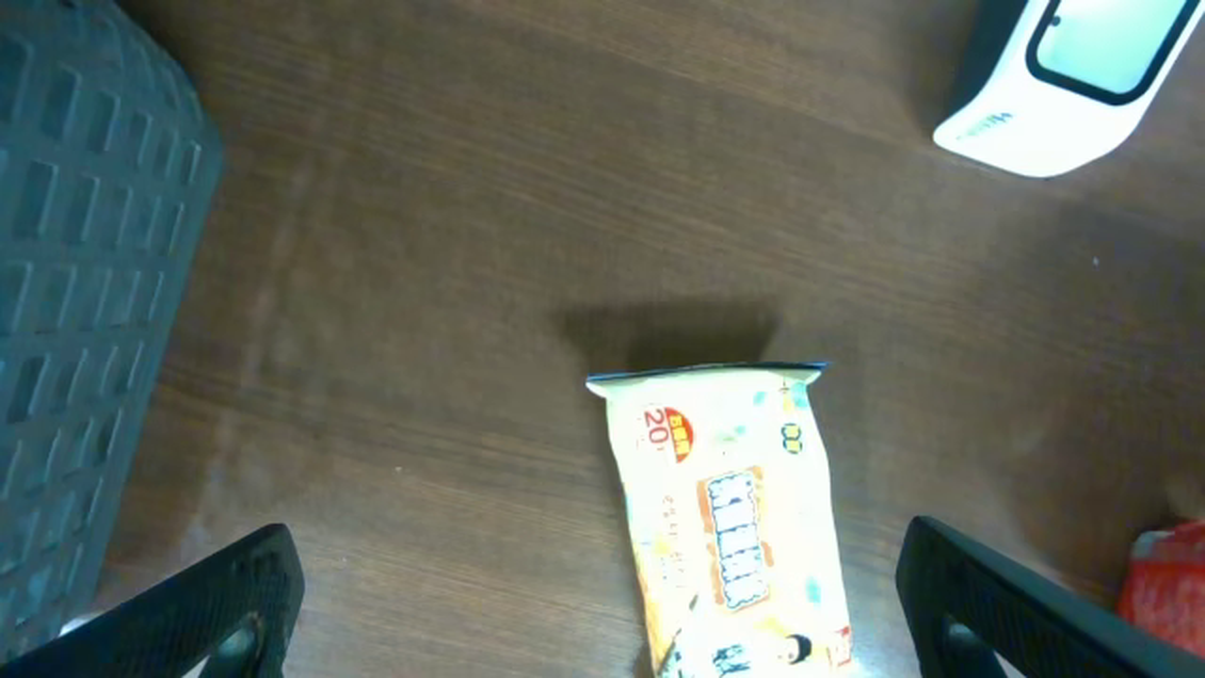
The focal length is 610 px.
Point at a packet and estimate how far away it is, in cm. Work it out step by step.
Position in the image: (718, 445)
Endpoints: (630, 533), (831, 511)
Size in the image = sqrt((831 - 630)**2 + (533 - 511)**2) = 202 px
Physical size ~ 11.6 cm
Distance = focal length * physical size / size in the image = 610 * 11.6 / 202 = 35.0 cm
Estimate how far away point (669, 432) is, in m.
0.34
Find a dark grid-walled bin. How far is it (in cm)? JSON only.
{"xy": [110, 149], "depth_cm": 23.9}
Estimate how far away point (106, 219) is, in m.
0.25
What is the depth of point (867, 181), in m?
0.39
